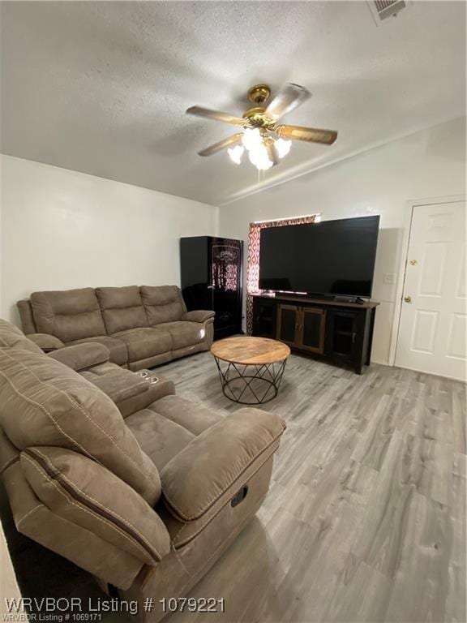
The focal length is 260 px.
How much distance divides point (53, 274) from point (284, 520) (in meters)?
3.32

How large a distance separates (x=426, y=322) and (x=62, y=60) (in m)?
4.10

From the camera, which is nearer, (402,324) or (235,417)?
(235,417)

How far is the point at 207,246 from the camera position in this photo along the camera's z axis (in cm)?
394

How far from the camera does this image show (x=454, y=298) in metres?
2.93

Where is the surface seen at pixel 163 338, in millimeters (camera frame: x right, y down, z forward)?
(-859, 333, 3201)

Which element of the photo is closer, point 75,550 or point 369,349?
point 75,550

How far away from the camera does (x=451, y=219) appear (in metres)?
2.87

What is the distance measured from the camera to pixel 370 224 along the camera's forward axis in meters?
3.05

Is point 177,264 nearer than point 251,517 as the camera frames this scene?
No

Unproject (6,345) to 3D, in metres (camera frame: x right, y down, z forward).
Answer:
(-1.04, 0.15, 1.19)

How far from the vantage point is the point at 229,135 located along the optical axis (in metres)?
2.71

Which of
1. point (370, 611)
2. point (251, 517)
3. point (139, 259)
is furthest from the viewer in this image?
point (139, 259)

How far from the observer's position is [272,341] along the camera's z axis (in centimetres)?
282

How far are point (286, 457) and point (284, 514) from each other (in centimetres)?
43

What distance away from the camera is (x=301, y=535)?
4.27ft

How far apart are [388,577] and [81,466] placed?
54.9 inches

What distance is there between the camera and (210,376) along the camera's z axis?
10.0 feet

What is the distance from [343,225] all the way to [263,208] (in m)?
1.58

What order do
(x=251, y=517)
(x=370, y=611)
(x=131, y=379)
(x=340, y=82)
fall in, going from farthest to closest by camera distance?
(x=340, y=82) → (x=131, y=379) → (x=251, y=517) → (x=370, y=611)

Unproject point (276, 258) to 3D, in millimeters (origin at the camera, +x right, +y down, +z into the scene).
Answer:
(659, -807, 3971)

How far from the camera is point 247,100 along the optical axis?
7.25ft

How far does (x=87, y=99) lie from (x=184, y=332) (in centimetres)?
245
